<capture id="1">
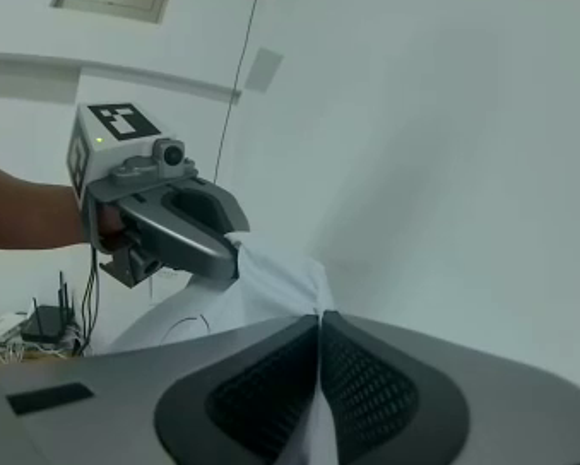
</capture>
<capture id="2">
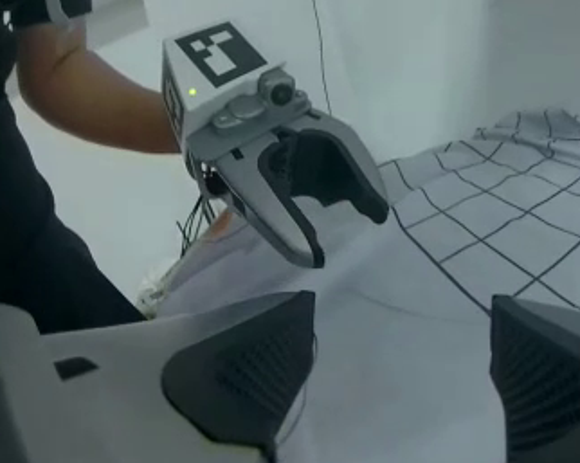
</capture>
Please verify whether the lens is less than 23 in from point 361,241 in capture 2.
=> yes
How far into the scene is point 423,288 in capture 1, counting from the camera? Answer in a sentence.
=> The scene depth at point 423,288 in capture 1 is 16.0 in.
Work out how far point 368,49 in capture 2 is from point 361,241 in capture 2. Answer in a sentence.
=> The segment joining point 368,49 in capture 2 and point 361,241 in capture 2 has a length of 31.4 in.
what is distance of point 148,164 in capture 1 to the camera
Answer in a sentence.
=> The picture puts point 148,164 in capture 1 at a depth of 8.3 in.
